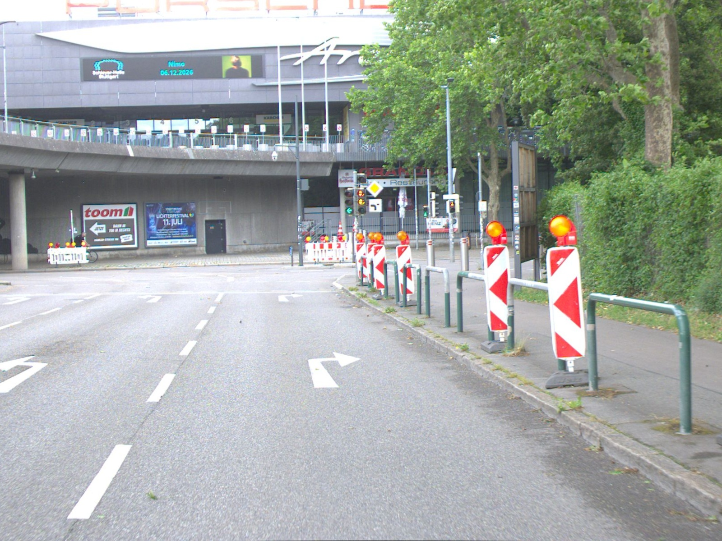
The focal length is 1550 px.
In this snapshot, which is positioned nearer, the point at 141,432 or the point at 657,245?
the point at 141,432

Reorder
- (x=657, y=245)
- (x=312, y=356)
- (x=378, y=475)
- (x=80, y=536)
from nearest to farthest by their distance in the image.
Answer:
1. (x=80, y=536)
2. (x=378, y=475)
3. (x=312, y=356)
4. (x=657, y=245)

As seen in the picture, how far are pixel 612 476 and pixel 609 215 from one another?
60.2ft

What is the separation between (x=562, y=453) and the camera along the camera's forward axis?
10847 mm

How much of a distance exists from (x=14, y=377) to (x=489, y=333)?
7536mm

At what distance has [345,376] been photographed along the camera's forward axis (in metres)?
17.2

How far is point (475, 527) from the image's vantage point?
823 centimetres

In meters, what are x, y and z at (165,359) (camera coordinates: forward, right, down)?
(19.66, -2.48, 1.12)

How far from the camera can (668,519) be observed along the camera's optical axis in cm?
844

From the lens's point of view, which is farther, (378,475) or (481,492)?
(378,475)

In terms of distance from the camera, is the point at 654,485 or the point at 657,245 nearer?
the point at 654,485

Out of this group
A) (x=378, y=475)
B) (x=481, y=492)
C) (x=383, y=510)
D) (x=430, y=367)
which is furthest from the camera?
(x=430, y=367)

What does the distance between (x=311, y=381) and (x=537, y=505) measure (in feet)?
25.6

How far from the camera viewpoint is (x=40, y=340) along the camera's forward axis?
2406 cm

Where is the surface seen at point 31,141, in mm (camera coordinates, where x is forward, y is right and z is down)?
(76251, -16217, -6292)

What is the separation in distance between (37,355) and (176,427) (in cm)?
832

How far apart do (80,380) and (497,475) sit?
802 centimetres

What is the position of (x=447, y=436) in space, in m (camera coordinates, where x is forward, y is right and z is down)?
(11.92, 0.67, 1.27)

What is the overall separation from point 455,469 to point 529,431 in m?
2.09

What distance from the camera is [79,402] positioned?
14.6 meters

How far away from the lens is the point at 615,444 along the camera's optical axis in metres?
10.7

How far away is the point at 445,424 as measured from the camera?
12746mm

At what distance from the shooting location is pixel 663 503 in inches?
347
